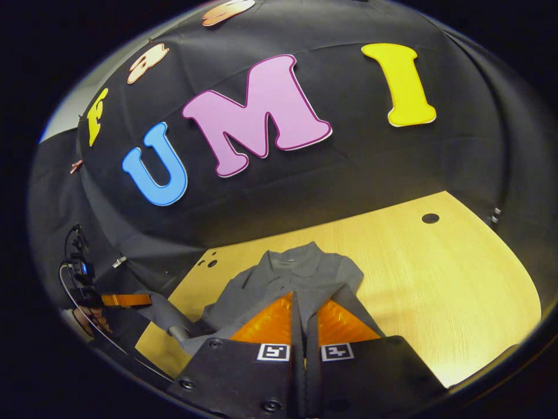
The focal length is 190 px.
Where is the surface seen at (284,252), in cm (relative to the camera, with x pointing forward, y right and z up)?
(60.4, 1.6, -16.1)

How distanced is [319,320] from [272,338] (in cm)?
3.3

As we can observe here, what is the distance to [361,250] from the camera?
45.6 centimetres

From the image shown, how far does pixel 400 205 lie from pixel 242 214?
0.559 metres

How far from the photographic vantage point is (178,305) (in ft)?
1.832

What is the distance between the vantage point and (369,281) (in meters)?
0.348

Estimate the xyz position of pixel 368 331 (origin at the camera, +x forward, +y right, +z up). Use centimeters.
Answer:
(7.0, 4.5, -7.4)

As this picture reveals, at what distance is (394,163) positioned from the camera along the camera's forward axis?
0.459 metres

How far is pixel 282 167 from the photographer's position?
20.30 inches

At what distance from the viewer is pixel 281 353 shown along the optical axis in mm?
57

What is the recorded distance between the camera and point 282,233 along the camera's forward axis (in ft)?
2.358

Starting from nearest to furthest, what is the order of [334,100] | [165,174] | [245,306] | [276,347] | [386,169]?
[276,347] < [334,100] < [245,306] < [386,169] < [165,174]

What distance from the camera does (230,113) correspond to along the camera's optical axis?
1.393 ft

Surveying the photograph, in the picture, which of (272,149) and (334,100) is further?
(272,149)

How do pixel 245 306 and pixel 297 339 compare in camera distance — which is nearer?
pixel 297 339

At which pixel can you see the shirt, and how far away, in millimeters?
[295, 270], 496 millimeters

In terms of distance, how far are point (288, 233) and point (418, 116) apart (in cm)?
64.0

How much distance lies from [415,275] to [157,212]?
36.03 inches
